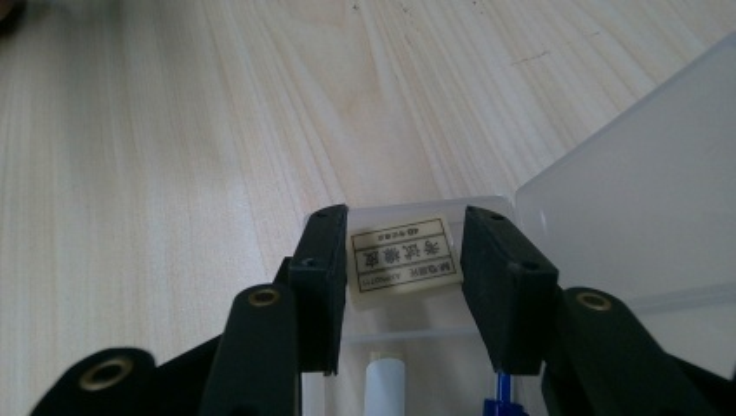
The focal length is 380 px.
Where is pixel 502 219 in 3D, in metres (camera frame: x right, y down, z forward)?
(0.033, 0.002, 0.092)

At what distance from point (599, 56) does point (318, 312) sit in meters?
0.173

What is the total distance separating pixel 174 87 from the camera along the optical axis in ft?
0.596

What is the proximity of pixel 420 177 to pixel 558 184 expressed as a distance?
0.167 feet

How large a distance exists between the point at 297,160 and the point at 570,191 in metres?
0.104

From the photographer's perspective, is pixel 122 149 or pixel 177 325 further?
pixel 122 149

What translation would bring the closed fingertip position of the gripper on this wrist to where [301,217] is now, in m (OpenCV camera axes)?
(-0.035, -0.005, 0.040)

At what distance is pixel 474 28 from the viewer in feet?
0.591

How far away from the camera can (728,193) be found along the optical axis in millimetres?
65

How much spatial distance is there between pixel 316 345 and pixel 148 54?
18.6 centimetres

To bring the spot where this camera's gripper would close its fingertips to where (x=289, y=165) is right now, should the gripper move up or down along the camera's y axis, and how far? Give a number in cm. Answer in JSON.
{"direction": "up", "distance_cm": 2.7}

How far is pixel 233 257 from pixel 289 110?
7.1 centimetres

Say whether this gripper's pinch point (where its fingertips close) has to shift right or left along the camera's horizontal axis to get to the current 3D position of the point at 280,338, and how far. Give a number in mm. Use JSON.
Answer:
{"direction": "left", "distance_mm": 23}

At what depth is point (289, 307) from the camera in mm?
67

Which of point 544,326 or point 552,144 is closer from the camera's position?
point 544,326

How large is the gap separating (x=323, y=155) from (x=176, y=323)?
0.286 ft

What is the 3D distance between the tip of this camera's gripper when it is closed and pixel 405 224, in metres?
0.008

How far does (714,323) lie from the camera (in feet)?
0.222

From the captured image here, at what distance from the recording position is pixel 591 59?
0.168m

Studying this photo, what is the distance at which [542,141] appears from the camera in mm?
156

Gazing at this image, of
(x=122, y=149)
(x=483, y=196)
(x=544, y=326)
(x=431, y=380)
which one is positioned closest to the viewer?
(x=544, y=326)

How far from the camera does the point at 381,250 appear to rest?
0.337ft

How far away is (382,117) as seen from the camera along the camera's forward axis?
0.545 feet

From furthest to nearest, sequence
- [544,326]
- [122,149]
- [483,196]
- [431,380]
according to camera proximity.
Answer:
[122,149] → [483,196] → [431,380] → [544,326]

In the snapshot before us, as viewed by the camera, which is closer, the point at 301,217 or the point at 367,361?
the point at 367,361

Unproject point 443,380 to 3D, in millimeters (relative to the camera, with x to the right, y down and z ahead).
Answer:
(26, 58, 127)

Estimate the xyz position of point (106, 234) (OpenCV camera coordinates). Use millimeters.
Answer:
(-108, 11, 156)
